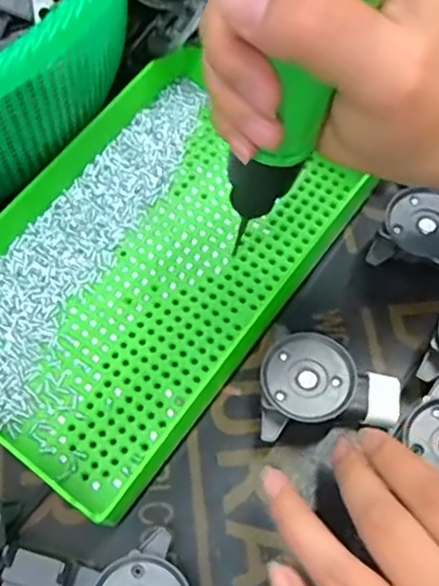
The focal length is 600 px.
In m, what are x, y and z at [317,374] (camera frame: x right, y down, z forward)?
(0.045, 0.038, 0.281)

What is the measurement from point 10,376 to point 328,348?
15.8 cm

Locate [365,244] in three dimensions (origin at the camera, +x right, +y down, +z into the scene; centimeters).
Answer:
(8.1, -2.7, 34.3)

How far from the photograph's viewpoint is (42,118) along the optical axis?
0.31m

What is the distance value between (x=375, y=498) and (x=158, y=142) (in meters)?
0.24

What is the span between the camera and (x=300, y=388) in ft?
0.91

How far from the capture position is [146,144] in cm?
36.1

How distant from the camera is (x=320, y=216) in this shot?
33.9 cm

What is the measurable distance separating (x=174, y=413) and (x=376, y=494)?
4.10 inches

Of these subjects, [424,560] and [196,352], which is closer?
[424,560]

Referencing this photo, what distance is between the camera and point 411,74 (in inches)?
6.82

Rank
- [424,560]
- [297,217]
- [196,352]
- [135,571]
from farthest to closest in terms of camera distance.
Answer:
1. [297,217]
2. [196,352]
3. [135,571]
4. [424,560]

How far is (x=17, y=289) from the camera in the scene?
0.32m

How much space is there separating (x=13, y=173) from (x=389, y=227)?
7.87 inches

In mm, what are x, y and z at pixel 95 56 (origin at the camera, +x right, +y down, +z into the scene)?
(-66, -124, 324)

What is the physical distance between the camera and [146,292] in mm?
319

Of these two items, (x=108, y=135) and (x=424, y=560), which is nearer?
(x=424, y=560)

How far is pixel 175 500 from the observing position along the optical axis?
0.28 metres

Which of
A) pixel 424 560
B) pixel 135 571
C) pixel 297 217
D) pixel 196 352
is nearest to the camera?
pixel 424 560

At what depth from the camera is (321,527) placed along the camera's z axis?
0.702 ft

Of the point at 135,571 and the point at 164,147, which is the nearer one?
the point at 135,571

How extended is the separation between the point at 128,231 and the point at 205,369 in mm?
93

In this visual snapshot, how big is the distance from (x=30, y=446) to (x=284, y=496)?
129 millimetres
